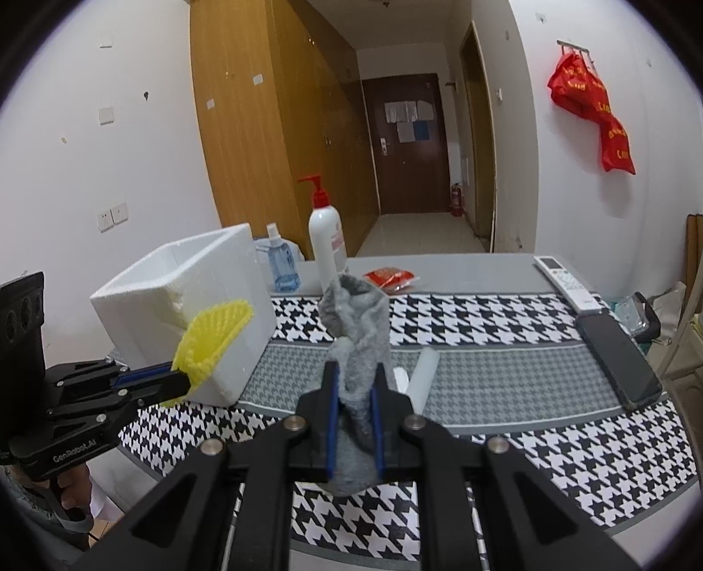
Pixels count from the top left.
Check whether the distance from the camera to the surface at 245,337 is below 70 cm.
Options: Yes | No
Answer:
Yes
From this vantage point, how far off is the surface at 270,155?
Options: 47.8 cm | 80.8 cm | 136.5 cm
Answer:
136.5 cm
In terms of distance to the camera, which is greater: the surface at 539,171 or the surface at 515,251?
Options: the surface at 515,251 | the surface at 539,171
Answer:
the surface at 515,251
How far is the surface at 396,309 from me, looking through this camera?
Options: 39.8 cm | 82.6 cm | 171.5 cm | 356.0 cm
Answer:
39.8 cm
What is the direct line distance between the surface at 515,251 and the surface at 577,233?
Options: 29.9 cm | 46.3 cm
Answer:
46.3 cm
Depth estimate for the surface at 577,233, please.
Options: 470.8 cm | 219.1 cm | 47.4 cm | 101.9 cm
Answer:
101.9 cm
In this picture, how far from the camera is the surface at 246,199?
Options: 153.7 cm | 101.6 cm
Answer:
153.7 cm
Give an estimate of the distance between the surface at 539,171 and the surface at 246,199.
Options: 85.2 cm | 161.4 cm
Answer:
161.4 cm
